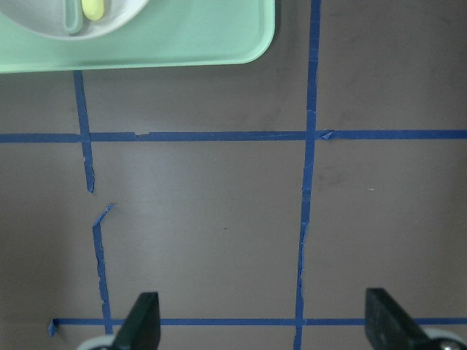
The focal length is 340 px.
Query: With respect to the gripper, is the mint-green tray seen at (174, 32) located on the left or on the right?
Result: The mint-green tray seen at (174, 32)? left.
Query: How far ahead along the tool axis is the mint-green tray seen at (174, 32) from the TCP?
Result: About 196 millimetres.
